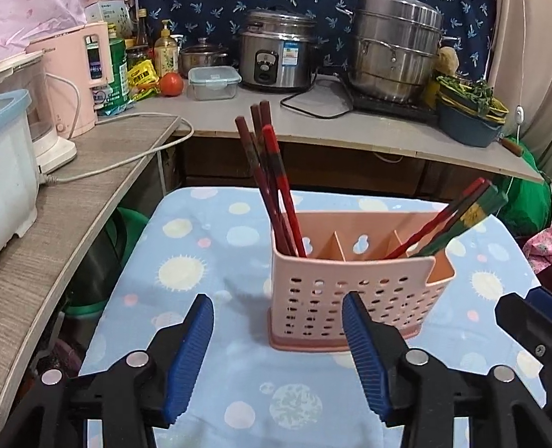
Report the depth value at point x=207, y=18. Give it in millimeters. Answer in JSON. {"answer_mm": 998}
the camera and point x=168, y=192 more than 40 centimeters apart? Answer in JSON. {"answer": true}
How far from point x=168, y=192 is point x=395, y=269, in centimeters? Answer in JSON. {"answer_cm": 76.7}
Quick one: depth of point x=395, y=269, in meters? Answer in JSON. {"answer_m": 0.238}
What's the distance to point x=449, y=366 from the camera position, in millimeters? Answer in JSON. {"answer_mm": 296}
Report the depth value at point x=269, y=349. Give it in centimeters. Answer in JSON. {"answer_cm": 32.1}
